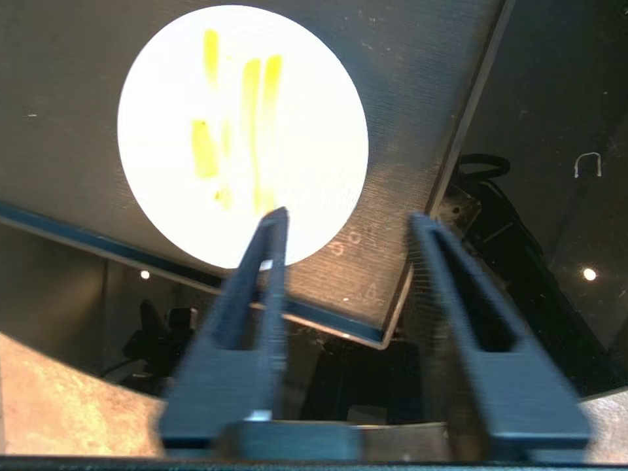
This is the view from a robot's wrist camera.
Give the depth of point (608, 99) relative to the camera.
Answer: 0.197 metres
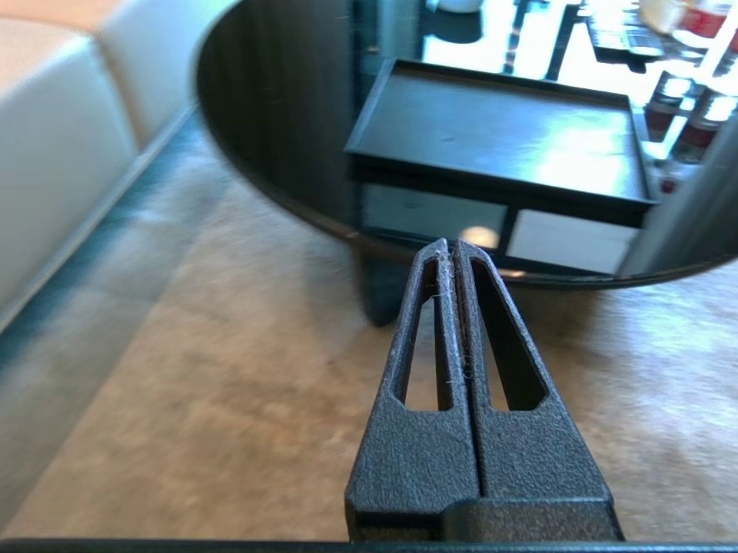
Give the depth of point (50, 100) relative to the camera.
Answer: 0.862 metres
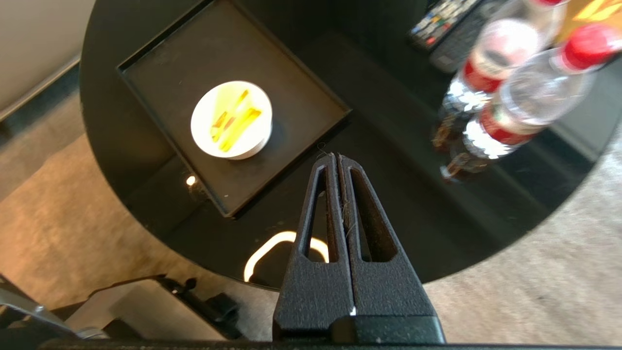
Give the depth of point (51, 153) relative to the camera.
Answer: 1.080 metres
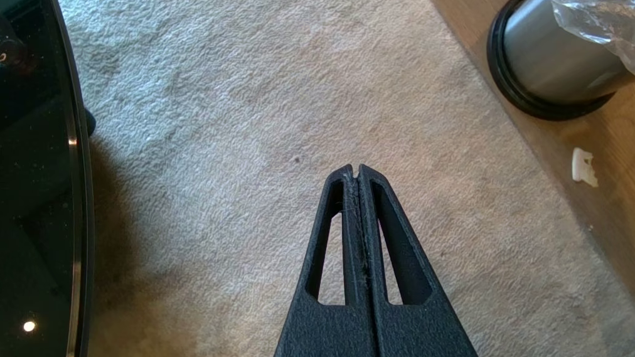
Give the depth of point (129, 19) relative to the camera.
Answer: 0.690 metres
